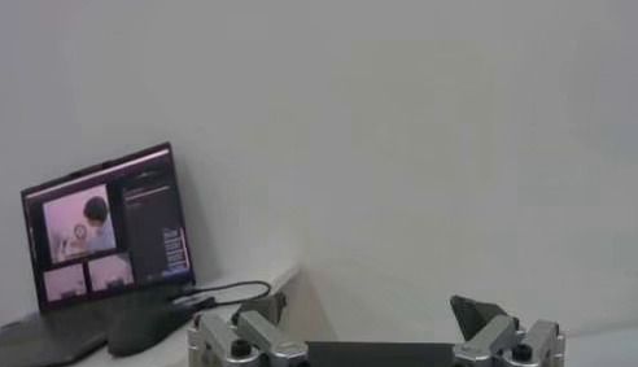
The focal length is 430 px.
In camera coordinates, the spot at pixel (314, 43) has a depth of 28.3 in.
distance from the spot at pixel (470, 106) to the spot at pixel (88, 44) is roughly 28.8 in
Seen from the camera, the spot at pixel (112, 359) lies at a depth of 19.3 in.
